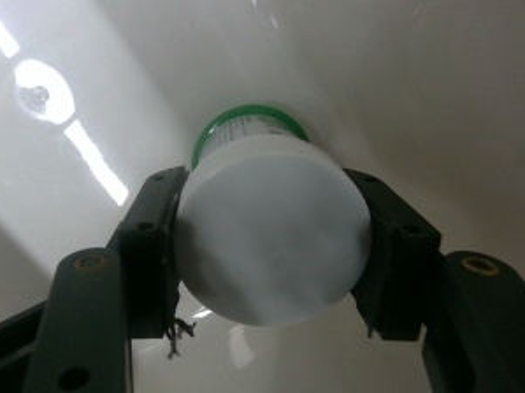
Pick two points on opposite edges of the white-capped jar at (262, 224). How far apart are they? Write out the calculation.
Real size ~ 4.1 cm
Endpoints: (191, 293), (329, 160)
Size in pixels = sqrt((329 - 191)**2 + (293 - 160)**2) = 192 px
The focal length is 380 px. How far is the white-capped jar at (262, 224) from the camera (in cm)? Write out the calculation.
Distance = focal length * real size / size in pixels = 380 * 4.1 / 192 = 8.1 cm
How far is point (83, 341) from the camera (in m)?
0.052
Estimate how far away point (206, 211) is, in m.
0.079
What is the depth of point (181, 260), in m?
0.082
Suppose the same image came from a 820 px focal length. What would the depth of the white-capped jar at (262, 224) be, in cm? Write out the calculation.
Distance = focal length * real size / size in pixels = 820 * 4.1 / 192 = 17.5 cm
